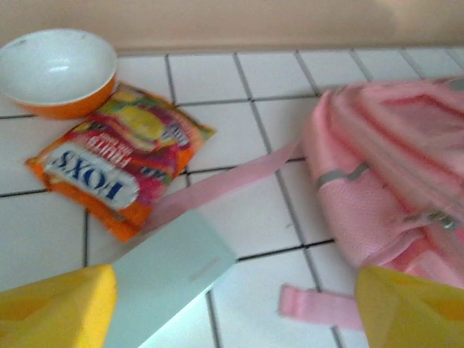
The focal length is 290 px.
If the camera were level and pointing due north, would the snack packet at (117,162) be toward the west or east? west
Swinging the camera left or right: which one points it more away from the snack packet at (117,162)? right
